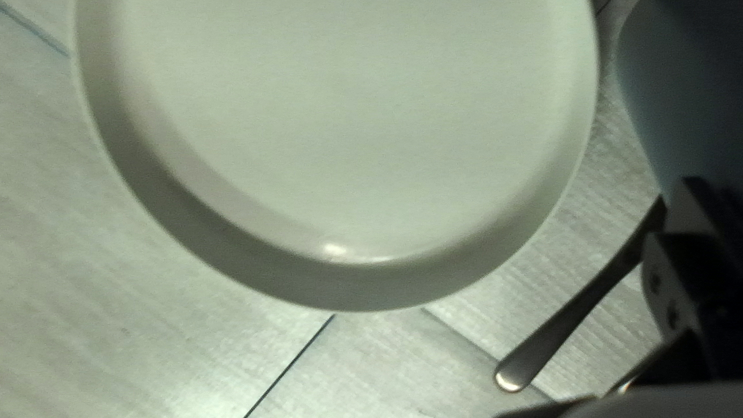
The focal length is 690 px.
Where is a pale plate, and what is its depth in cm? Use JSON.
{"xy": [335, 36], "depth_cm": 33.3}
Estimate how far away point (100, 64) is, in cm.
34.1
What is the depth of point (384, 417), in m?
0.45
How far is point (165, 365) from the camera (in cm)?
44.6
